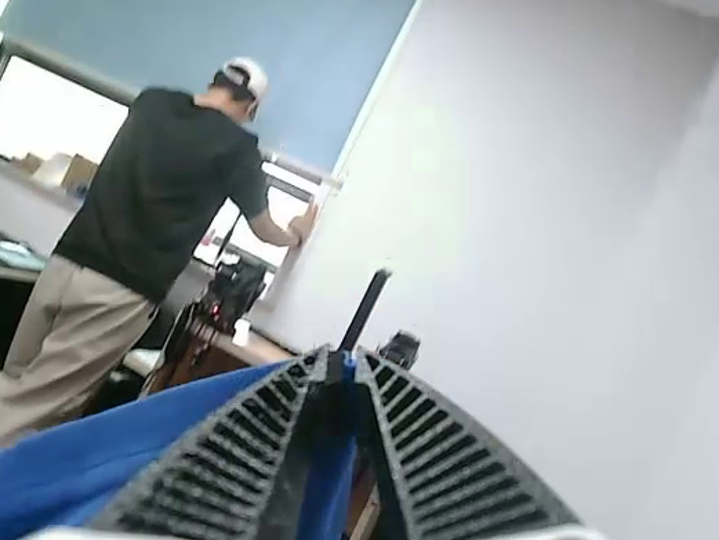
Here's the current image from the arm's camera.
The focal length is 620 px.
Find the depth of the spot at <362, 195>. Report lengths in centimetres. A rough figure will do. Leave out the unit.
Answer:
185
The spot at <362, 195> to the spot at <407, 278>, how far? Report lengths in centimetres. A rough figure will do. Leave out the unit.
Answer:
28
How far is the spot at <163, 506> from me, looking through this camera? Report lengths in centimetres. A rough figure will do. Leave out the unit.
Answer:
9
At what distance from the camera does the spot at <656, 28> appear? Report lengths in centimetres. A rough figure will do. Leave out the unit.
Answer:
180
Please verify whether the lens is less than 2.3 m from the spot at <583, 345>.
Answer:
Yes.
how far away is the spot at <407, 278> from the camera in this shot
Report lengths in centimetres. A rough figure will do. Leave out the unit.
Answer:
180
